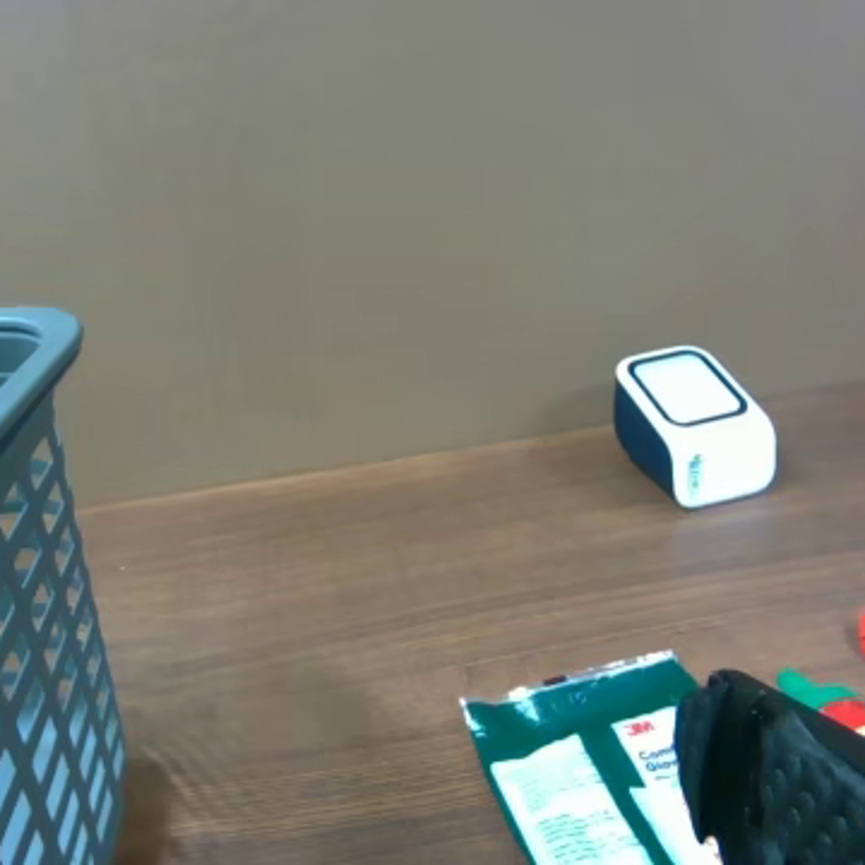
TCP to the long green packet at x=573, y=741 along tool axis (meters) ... 0.240
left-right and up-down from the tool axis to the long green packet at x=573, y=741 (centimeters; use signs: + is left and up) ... (-13.6, -26.8)
